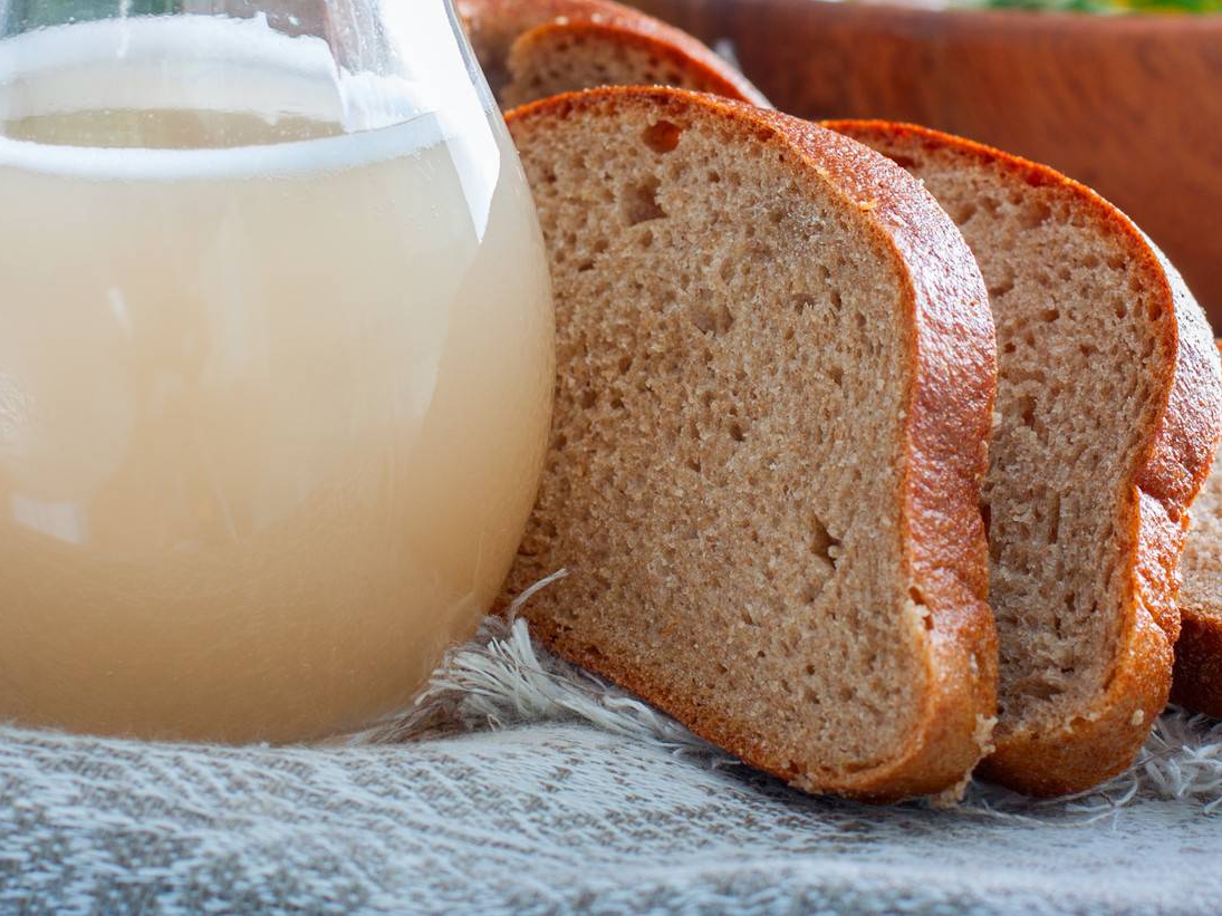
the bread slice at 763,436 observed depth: 538 mm
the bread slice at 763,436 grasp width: 74 mm
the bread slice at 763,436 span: 116 mm
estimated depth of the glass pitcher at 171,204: 479 mm
